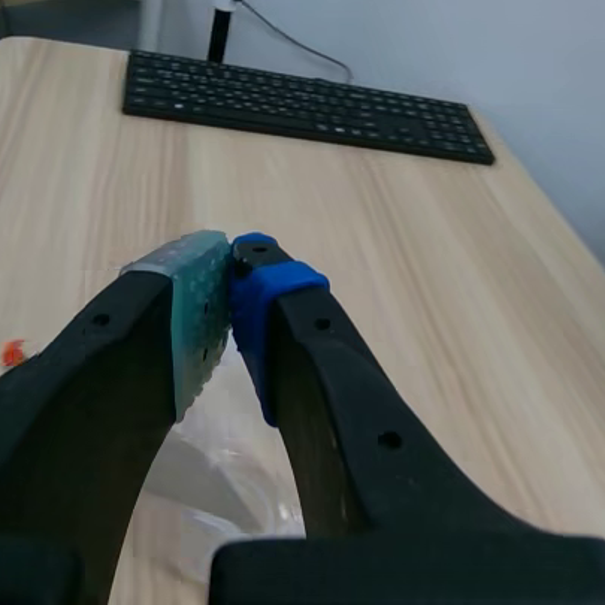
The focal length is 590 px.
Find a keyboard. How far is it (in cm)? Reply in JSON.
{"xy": [165, 85], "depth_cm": 60.1}
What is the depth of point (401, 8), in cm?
77.0
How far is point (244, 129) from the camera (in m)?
0.59
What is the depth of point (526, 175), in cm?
66.7
